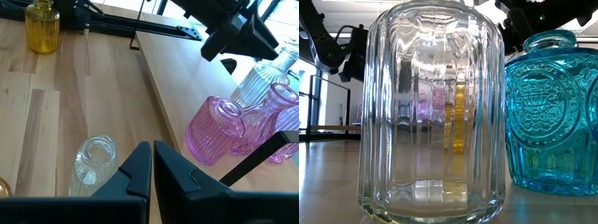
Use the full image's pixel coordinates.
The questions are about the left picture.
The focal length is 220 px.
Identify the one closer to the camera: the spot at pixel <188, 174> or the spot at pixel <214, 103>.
The spot at pixel <188, 174> and the spot at pixel <214, 103> differ in depth, and the closer of them is the spot at pixel <188, 174>.
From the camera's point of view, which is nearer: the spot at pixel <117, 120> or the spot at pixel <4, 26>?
From the camera's viewpoint, the closer of the spot at pixel <117, 120> and the spot at pixel <4, 26> is the spot at pixel <117, 120>.
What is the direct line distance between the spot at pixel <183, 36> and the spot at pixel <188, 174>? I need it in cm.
Going straight from the spot at pixel <183, 36> to the spot at pixel <188, 174> covers 63.9 centimeters.
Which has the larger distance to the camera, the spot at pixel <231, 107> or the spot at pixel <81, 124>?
Depth comparison of the spot at pixel <231, 107> and the spot at pixel <81, 124>: the farther is the spot at pixel <81, 124>.
